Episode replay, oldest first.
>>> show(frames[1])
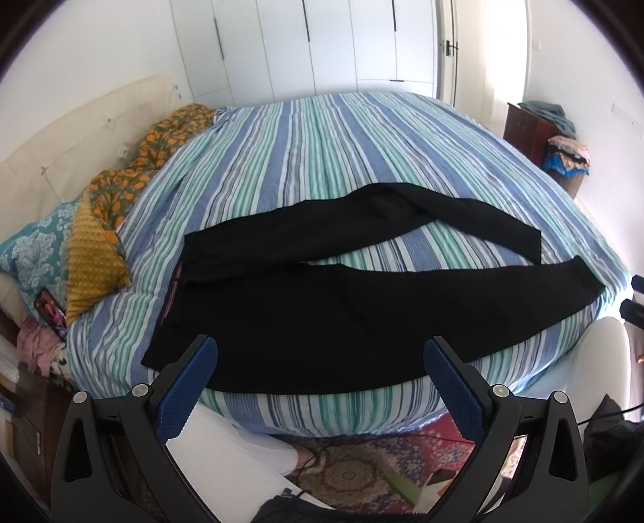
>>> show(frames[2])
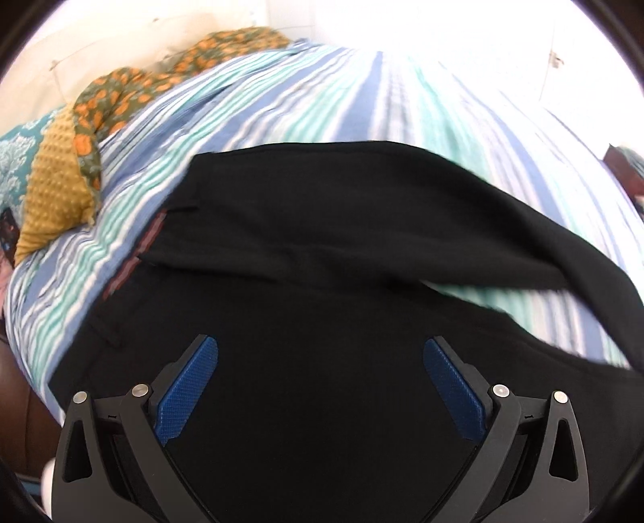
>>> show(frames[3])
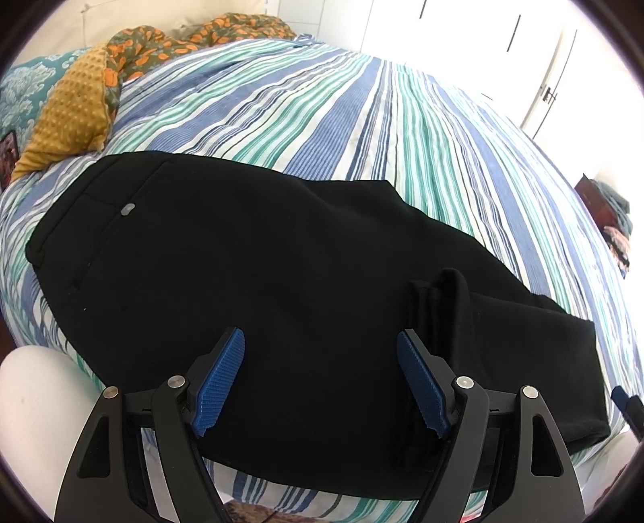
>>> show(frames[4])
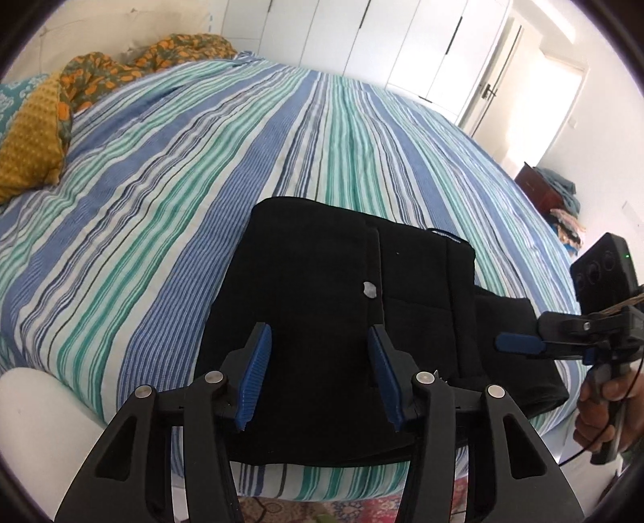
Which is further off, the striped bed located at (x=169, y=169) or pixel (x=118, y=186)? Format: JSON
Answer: {"answer": "striped bed located at (x=169, y=169)"}
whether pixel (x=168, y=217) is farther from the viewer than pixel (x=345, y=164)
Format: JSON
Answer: {"answer": false}
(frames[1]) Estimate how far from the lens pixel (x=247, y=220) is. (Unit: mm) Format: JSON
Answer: {"answer_mm": 555}
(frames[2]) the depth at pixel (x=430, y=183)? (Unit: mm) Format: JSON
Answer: {"answer_mm": 239}
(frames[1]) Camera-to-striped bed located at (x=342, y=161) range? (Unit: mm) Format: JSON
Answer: {"answer_mm": 703}
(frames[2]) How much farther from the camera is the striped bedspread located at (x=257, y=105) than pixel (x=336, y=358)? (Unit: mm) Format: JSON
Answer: {"answer_mm": 261}
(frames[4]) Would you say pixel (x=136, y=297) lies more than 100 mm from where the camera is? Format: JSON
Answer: {"answer": true}
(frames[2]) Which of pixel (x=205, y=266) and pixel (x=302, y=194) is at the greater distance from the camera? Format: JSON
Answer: {"answer": "pixel (x=302, y=194)"}
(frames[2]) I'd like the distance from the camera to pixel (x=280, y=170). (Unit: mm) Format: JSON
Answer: {"answer_mm": 264}
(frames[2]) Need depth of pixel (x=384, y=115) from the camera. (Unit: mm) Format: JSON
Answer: {"answer_mm": 378}
